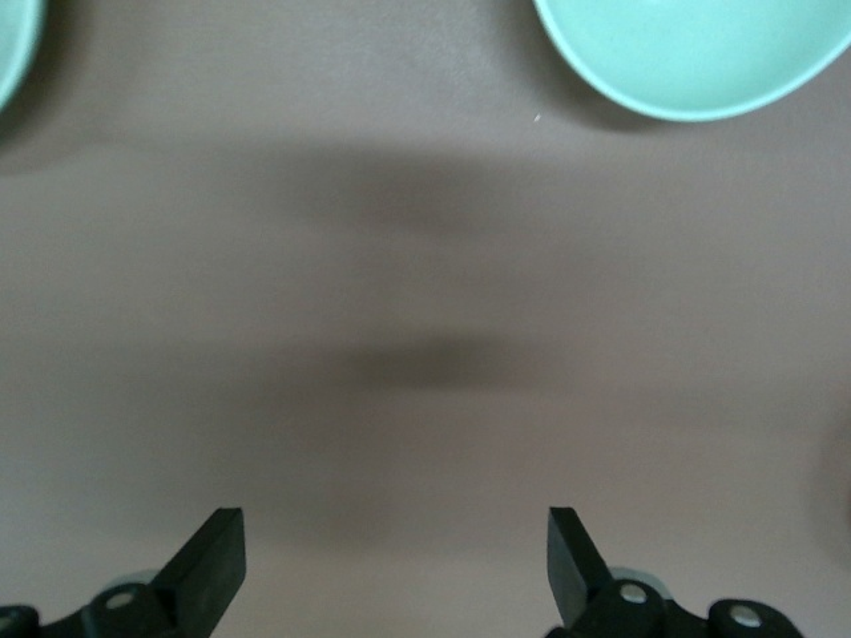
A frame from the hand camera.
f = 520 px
From the hand's current position, the blue plate at (21,43) is to the left.
Looking down the gripper's axis, the fingertips are behind the blue plate at (21,43) by 5.3 centimetres.
Seen from the wrist camera, the blue plate at (21,43) sits off the gripper axis vertically, at 16.9 centimetres up.
